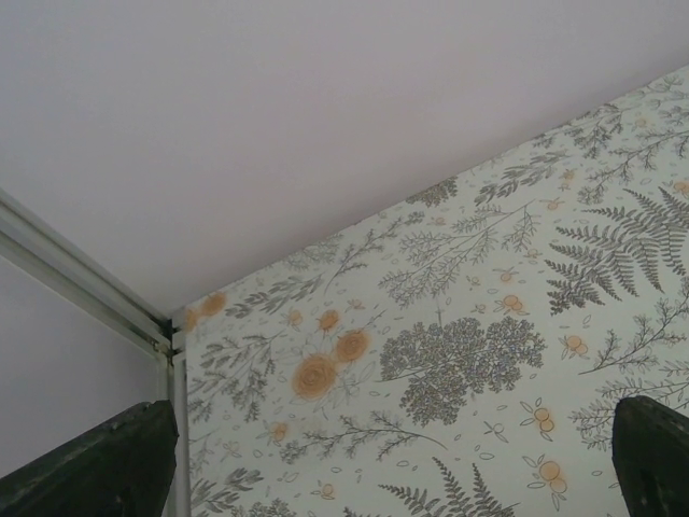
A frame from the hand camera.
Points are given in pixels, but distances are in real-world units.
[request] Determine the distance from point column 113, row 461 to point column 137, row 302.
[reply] 47.1 cm
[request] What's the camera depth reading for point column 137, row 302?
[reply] 51.4 cm
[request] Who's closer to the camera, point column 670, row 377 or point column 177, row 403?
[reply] Point column 670, row 377
